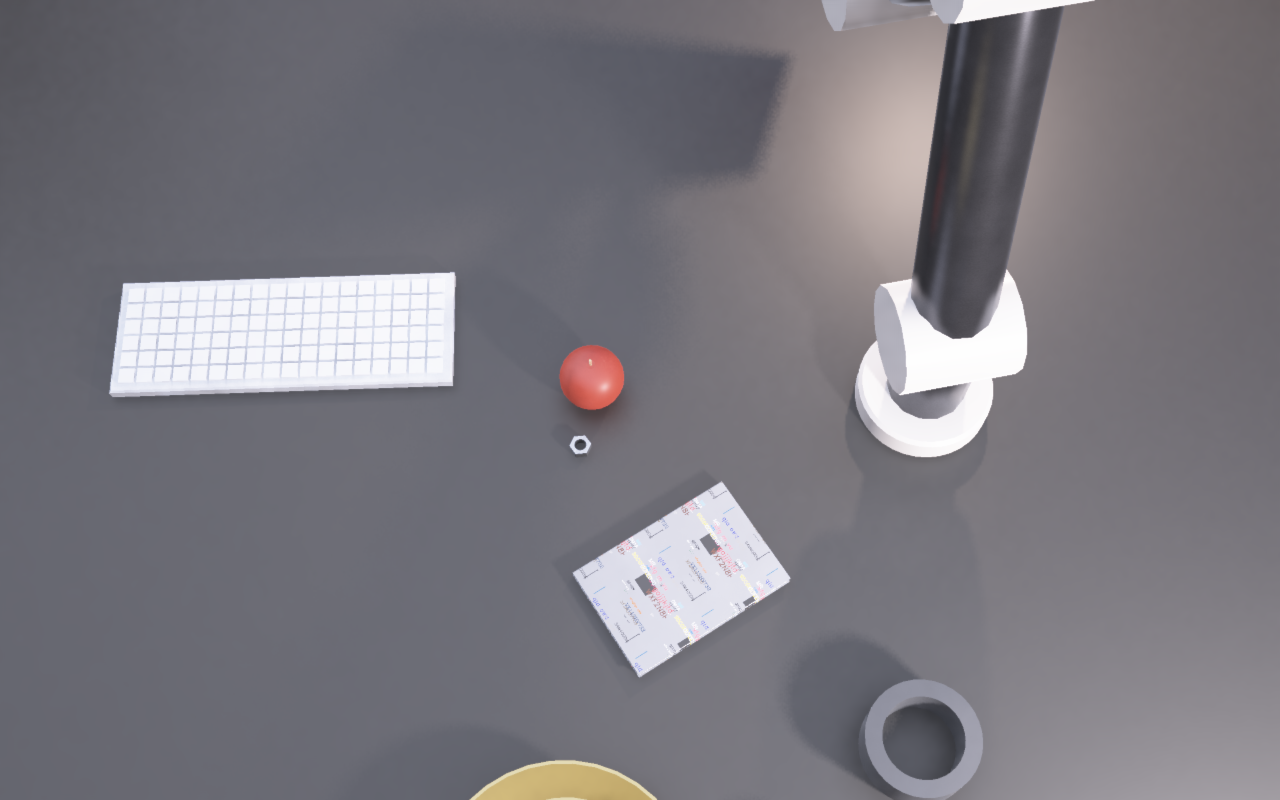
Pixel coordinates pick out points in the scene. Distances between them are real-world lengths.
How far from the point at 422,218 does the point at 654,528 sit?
1.470 feet

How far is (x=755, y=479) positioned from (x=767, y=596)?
0.124 metres

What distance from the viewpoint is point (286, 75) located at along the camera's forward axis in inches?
66.39

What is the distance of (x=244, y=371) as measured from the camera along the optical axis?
151.7cm

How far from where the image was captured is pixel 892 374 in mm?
1378

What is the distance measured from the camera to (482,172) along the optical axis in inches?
64.15

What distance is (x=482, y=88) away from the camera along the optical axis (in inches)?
65.97

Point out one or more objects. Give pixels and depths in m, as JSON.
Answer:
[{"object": "book", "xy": [680, 578], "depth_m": 1.423}, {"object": "keyboard", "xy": [285, 335], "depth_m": 1.530}]

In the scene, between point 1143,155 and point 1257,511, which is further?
point 1143,155

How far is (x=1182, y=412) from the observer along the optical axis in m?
1.501

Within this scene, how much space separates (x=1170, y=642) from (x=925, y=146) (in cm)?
60.4

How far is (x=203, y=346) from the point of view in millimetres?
1526

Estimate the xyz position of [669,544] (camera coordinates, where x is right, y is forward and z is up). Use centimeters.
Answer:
(2.9, 143.8, -14.4)

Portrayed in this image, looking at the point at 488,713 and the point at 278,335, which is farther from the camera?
the point at 278,335

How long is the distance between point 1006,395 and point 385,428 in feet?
2.130

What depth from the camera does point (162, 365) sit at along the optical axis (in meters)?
1.519

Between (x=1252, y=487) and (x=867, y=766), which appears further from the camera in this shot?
(x=1252, y=487)

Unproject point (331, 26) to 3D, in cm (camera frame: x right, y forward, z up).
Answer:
(-36.6, 171.4, 44.3)
